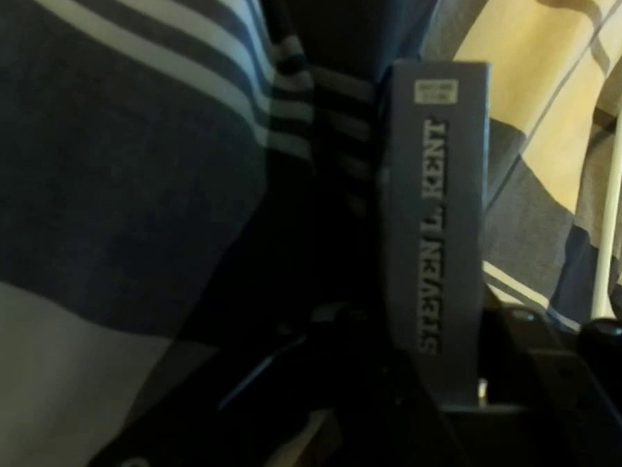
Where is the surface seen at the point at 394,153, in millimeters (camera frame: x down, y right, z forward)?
(-19, 20, 123)

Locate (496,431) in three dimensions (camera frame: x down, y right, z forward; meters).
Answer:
(0.035, 0.033, 0.090)

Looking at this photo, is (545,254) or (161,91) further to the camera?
(545,254)

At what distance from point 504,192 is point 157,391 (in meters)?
0.210

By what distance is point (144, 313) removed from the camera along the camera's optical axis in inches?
5.22

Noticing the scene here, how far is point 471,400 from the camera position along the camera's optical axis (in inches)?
4.97

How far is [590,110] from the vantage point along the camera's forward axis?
303 millimetres

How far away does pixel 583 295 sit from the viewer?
32.2 cm

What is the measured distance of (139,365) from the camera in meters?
0.133

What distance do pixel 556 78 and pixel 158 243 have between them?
22.6 cm

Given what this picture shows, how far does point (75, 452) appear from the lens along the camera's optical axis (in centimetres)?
12.2

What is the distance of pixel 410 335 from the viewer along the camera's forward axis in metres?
0.126

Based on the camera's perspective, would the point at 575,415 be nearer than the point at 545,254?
Yes

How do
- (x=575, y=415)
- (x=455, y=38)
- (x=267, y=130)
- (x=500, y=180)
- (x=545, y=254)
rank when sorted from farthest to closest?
(x=545, y=254), (x=500, y=180), (x=455, y=38), (x=267, y=130), (x=575, y=415)

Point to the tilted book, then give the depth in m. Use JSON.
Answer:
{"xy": [435, 232], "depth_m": 0.125}

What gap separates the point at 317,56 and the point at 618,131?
0.276 metres

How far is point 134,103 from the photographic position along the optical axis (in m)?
0.124

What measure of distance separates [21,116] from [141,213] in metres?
0.033
